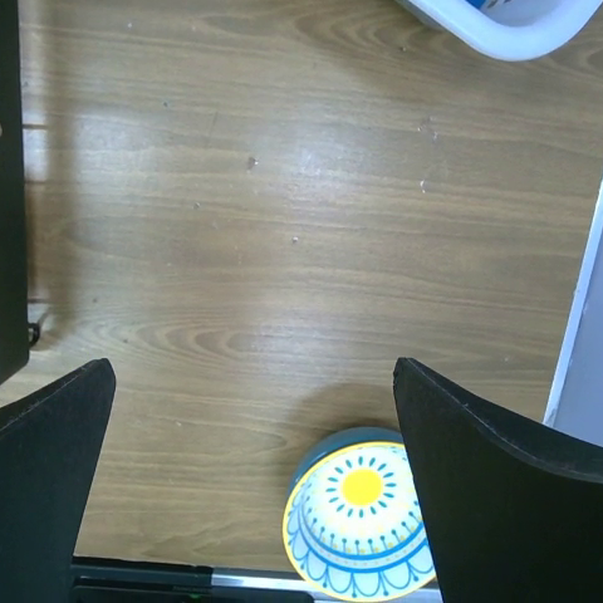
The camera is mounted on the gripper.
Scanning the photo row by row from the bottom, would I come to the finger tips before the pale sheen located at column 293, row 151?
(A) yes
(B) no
A

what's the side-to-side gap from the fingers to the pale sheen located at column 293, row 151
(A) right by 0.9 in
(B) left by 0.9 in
A

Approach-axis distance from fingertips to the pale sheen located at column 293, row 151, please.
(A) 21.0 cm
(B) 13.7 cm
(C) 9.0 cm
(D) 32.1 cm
A

